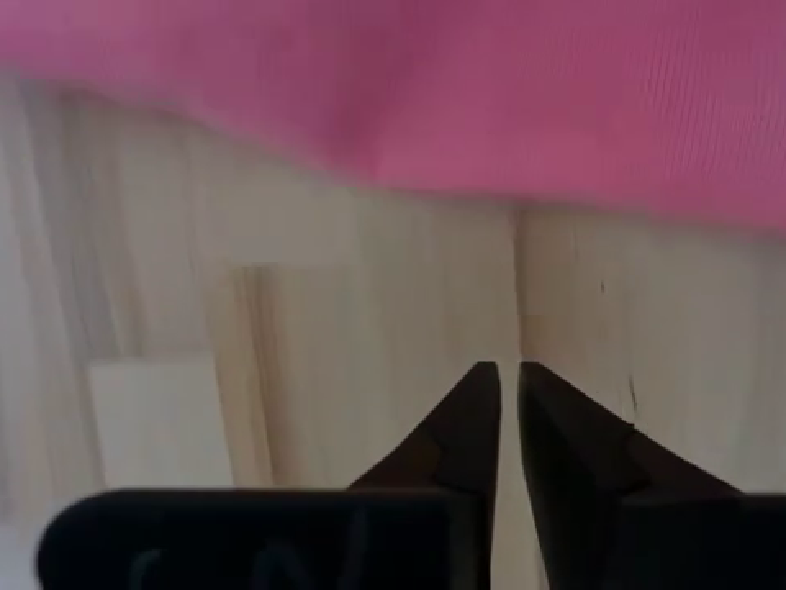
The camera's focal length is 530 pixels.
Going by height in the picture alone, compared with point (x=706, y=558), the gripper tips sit higher.
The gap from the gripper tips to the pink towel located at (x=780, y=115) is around 9 cm.
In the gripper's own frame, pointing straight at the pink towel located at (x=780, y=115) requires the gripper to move up.
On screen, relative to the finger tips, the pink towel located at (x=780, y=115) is higher.
